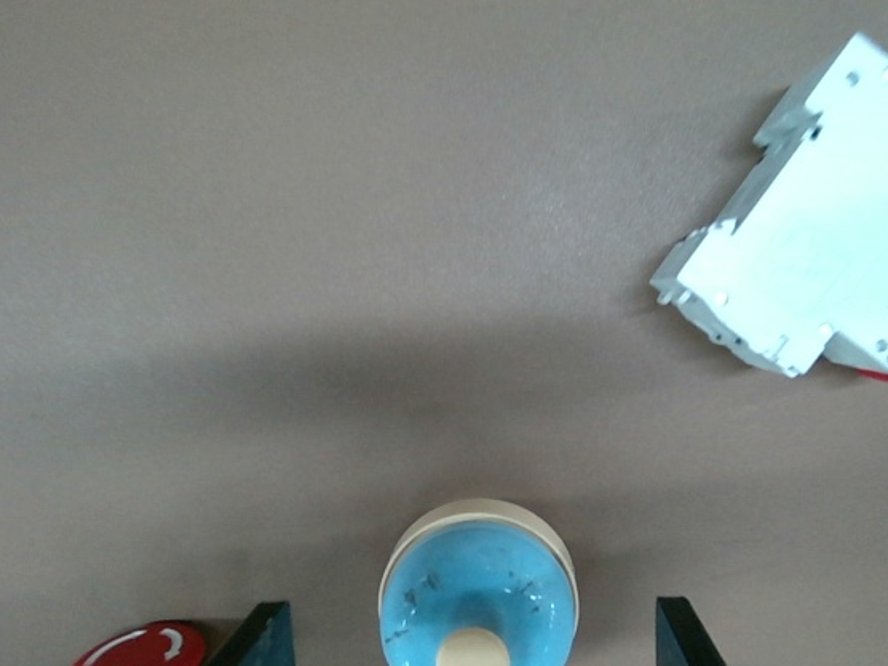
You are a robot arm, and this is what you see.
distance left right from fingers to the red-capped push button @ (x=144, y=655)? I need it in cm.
10.3 cm to the left

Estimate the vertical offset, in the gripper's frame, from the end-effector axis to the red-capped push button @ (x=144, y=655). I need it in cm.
2.6 cm down

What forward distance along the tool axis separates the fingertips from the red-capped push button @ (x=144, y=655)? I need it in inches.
0.9 in

